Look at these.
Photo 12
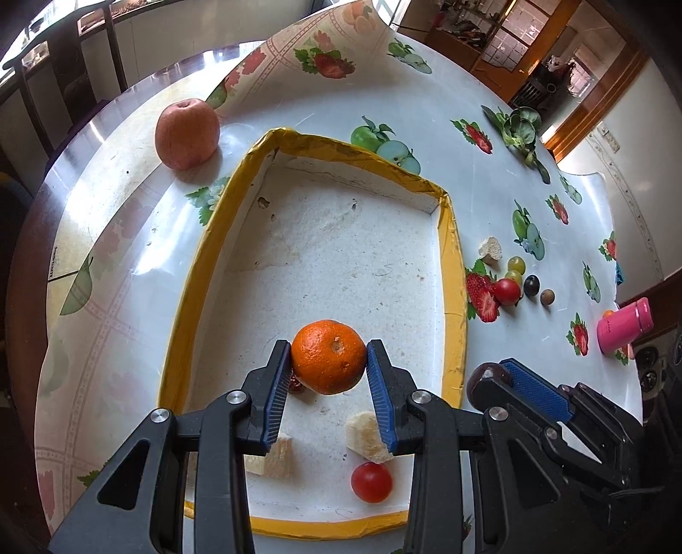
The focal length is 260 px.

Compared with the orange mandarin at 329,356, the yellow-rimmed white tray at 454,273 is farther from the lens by 0.099 m.
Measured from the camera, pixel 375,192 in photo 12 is 0.254 m away.
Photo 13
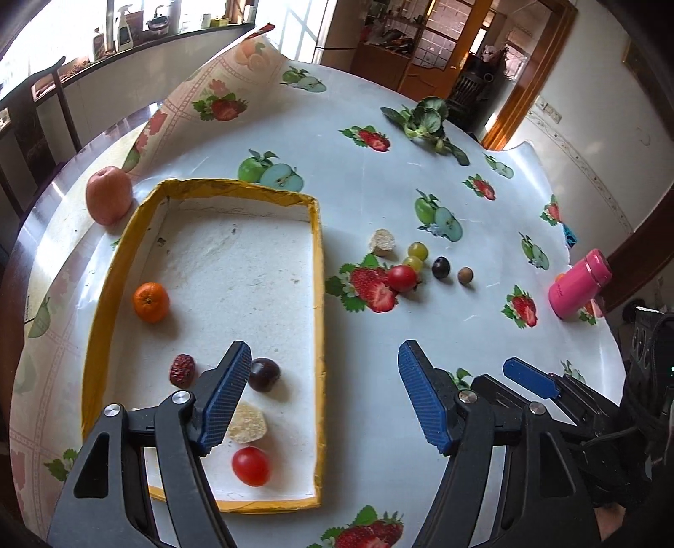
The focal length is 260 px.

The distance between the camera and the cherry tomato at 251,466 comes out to 0.141 m.
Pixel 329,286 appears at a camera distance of 0.268 m.
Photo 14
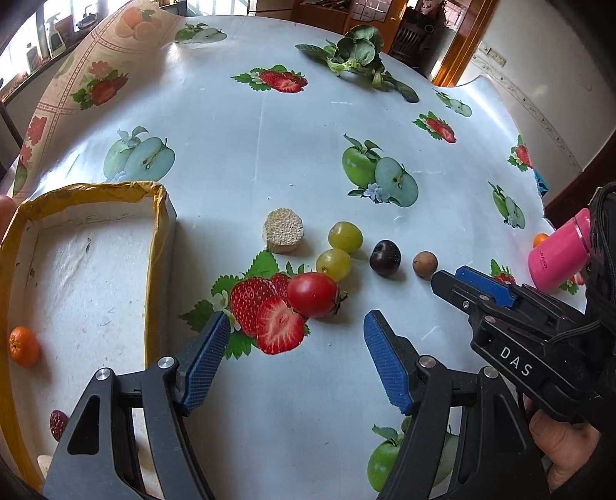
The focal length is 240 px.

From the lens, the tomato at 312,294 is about 0.143 m away.
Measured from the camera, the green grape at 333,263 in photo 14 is 0.160 m away.
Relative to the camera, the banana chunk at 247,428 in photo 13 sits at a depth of 0.151 m.
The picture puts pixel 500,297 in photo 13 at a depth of 0.312 m.
